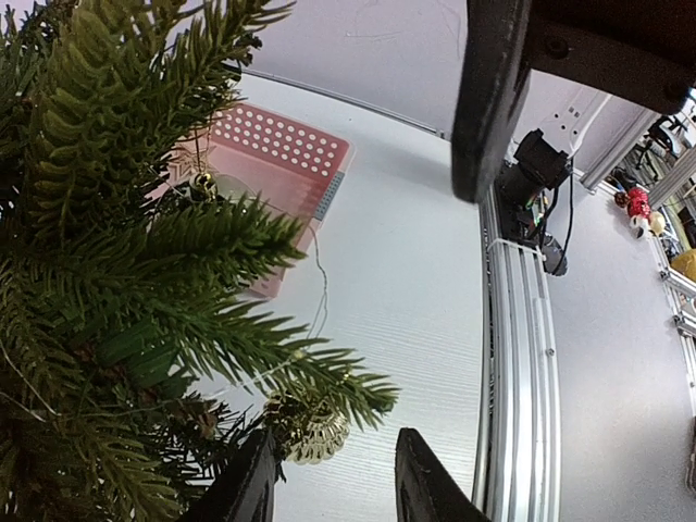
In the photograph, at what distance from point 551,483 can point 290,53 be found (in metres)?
0.787

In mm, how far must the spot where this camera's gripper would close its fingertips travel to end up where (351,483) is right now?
266

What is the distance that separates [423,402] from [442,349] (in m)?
0.070

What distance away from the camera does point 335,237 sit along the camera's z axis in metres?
0.462

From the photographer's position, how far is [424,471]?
0.073 meters

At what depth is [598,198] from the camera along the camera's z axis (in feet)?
2.316

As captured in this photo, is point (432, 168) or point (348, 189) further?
point (432, 168)

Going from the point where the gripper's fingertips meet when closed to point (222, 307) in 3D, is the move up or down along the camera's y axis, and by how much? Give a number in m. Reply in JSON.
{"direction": "up", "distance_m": 0.041}

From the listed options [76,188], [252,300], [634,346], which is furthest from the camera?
[634,346]

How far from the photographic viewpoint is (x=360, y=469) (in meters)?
0.313

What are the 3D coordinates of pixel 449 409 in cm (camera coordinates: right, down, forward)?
(12.2, 16.8, 36.8)

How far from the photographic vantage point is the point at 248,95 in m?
0.592

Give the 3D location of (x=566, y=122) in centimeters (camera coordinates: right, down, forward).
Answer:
(31.4, -18.2, 42.1)

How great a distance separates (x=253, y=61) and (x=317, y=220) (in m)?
0.471

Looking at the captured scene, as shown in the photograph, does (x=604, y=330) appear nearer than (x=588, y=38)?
No

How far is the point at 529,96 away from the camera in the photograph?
2.015 feet

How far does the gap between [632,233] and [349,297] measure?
731 mm

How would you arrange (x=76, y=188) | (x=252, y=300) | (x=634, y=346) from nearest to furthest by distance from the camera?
(x=76, y=188), (x=252, y=300), (x=634, y=346)

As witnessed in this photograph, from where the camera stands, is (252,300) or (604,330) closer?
(252,300)

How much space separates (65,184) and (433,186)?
55.4cm

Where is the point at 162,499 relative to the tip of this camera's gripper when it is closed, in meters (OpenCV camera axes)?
(-0.035, -0.004, -0.036)

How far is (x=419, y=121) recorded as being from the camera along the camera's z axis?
0.699 meters

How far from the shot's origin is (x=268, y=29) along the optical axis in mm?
589

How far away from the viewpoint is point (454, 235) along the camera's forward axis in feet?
1.696

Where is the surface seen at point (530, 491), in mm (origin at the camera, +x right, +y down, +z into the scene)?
(215, 264, 319)

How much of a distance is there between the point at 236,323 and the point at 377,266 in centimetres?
37.9

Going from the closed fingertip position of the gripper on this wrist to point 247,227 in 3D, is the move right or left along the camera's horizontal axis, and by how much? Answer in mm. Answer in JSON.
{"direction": "left", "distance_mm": 19}
